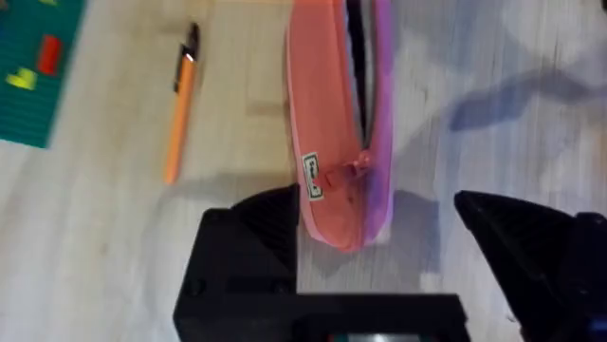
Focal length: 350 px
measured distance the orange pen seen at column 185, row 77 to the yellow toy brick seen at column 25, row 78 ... 5.5 inches.
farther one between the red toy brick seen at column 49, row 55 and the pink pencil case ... The red toy brick.
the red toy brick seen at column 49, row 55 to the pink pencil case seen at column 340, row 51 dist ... 10.1 inches.
